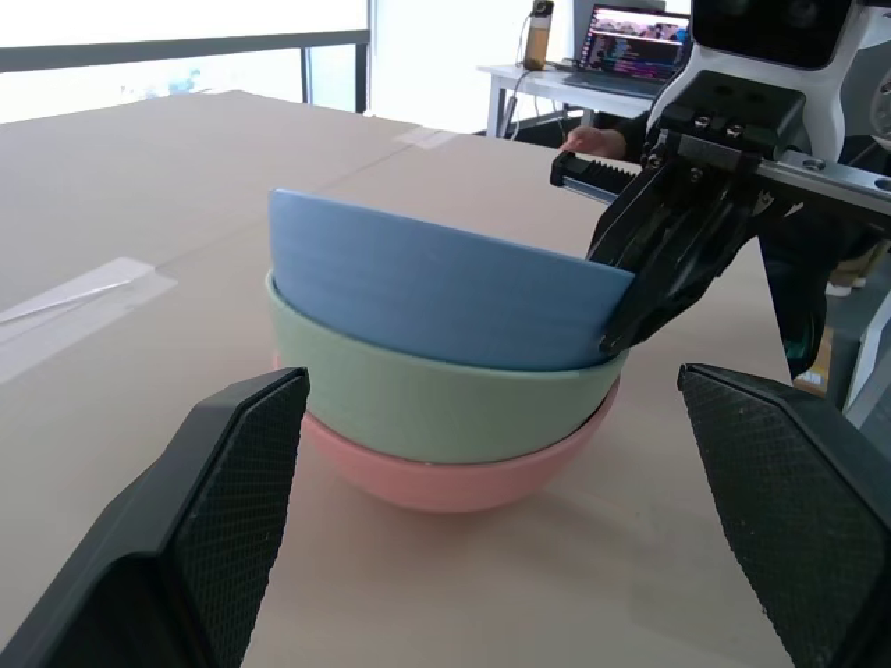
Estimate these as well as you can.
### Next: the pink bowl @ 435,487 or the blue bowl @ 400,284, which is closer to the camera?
The blue bowl.

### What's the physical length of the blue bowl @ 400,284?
11 centimeters.

